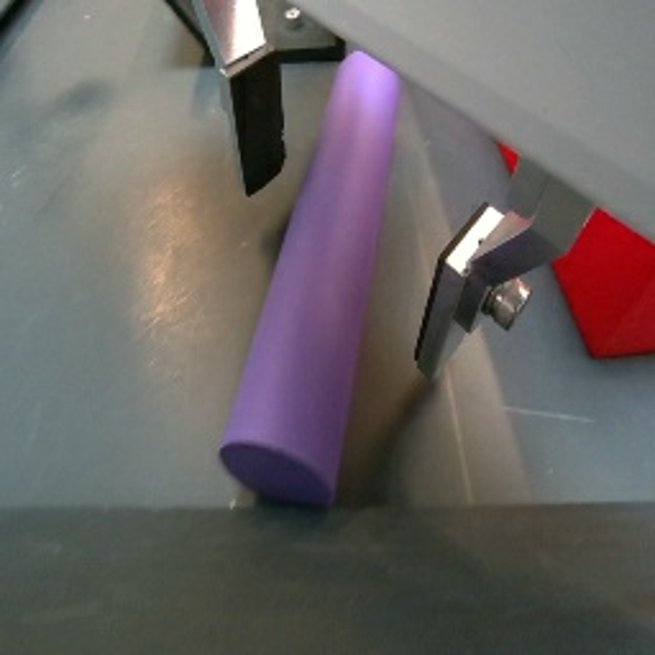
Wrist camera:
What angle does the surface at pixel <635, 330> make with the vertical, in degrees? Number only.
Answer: 1
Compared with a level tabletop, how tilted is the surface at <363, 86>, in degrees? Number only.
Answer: 7
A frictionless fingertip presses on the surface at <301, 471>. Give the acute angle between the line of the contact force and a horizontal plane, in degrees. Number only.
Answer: 4
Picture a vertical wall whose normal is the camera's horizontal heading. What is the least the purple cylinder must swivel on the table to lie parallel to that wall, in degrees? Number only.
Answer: 76
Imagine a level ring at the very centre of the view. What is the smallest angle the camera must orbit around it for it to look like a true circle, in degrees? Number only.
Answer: 37
